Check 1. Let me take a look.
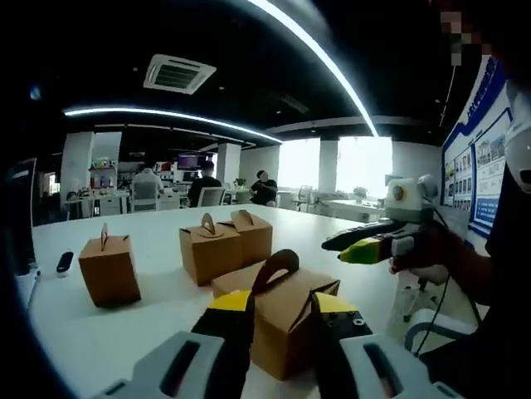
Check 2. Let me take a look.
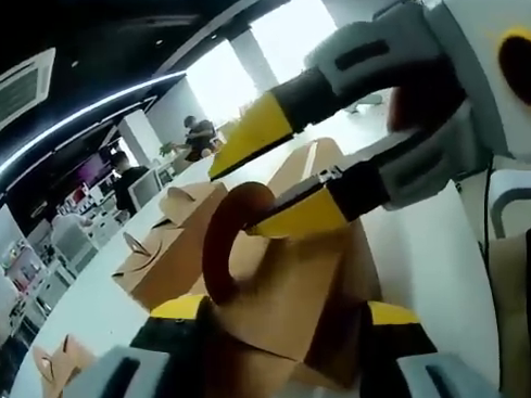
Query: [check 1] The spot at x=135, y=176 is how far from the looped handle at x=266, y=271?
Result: 2.8 m.
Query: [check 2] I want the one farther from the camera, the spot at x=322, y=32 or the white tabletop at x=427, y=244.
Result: The spot at x=322, y=32.
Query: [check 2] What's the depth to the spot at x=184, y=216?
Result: 0.3 m.
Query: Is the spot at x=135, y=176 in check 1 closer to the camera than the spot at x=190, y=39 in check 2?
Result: Yes.
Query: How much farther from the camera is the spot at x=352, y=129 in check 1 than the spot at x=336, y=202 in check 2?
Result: 3.9 m.
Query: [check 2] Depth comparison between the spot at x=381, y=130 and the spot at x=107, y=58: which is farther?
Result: The spot at x=107, y=58.
